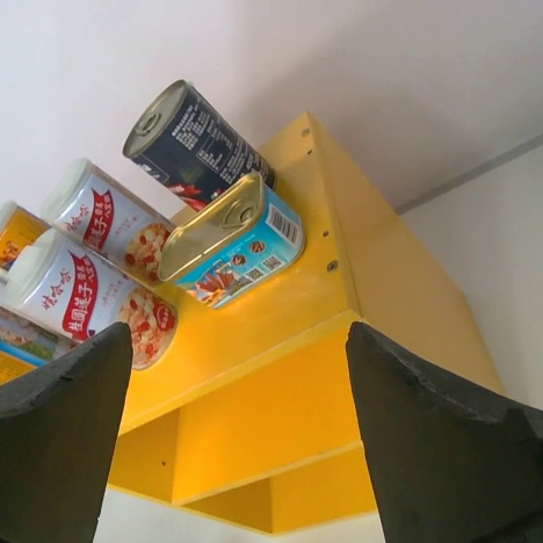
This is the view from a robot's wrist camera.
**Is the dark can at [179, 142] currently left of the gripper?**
yes

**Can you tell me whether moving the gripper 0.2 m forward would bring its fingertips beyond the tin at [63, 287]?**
yes

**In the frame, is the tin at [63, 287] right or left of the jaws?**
left

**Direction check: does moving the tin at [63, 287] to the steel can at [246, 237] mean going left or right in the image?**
right

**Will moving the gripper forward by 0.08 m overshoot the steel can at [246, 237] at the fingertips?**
no

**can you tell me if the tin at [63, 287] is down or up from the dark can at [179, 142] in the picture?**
down

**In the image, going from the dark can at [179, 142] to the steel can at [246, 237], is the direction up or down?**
down

